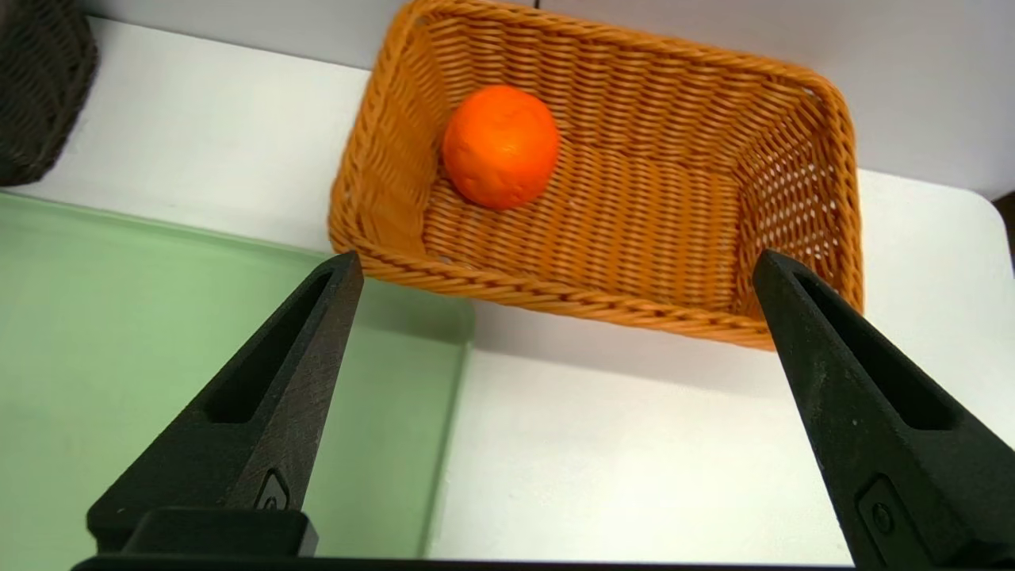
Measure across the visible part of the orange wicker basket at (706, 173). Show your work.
True size ≈ 29.4 cm
Edge pixels: (354, 127), (858, 216)
Apparent size = sqrt((858 - 354)^2 + (216 - 127)^2) = 512 px
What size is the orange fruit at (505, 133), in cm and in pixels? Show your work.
True size ≈ 7.3 cm
Edge pixels: (479, 204), (521, 91)
Apparent size = sqrt((521 - 479)^2 + (204 - 91)^2) = 121 px
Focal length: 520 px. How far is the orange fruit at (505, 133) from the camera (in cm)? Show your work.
Distance from the camera = focal length * true size / apparent size = 520 * 7.3 / 121 = 31.4 cm
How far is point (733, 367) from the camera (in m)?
0.36
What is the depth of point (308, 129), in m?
0.39
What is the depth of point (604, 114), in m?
0.37
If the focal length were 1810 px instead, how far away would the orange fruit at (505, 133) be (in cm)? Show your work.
Distance from the camera = focal length * true size / apparent size = 1810 * 7.3 / 121 = 109.2 cm
